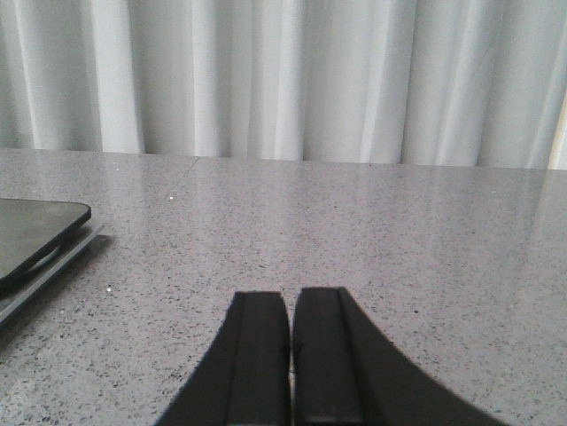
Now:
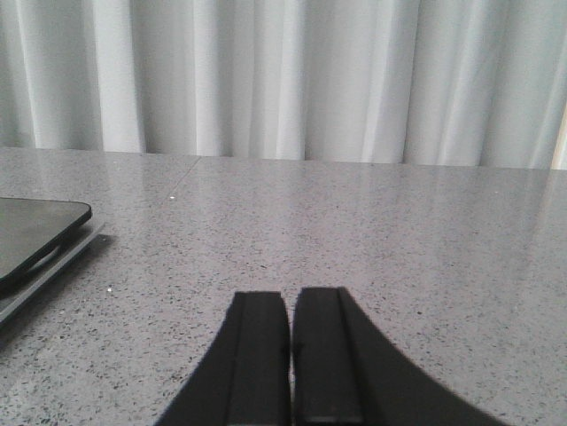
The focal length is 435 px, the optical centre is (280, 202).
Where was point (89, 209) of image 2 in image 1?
[88, 210]
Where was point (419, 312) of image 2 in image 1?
[416, 311]
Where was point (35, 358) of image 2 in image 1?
[36, 357]
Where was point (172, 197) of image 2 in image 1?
[171, 197]
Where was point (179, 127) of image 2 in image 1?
[178, 128]
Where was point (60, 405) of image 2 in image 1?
[61, 403]
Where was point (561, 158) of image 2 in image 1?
[557, 158]
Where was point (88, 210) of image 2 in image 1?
[87, 211]
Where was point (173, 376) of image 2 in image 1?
[172, 375]
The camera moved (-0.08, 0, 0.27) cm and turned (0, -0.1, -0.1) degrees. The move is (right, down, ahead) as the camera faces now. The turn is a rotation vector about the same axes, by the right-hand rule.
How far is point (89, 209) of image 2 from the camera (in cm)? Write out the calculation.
Match in image 1: (88, 210)
Lens distortion: small
With the camera's turn undone = (88, 210) rotated by (0, 0.1, 0.1) degrees = (89, 210)
Disparity in y = 210 - 209 = 1 px, too small to triangulate
Estimated depth ≈ 36.8 cm
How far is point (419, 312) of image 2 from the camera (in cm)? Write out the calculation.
Match in image 1: (416, 311)
Lens distortion: small
With the camera's turn undone = (416, 311) rotated by (0, 0.1, 0.1) degrees = (417, 311)
Disparity in x = 417 - 419 = -2 px, too small to triangulate
Estimated depth ≈ 31.0 cm
